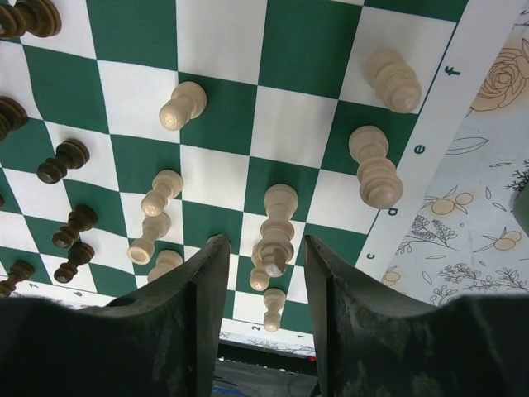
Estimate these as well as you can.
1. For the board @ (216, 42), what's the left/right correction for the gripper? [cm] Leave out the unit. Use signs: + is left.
2.0
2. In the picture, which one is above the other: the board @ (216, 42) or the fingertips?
the board @ (216, 42)
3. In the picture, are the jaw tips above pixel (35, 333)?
yes
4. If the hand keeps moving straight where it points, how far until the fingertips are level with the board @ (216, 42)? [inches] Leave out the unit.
2.4
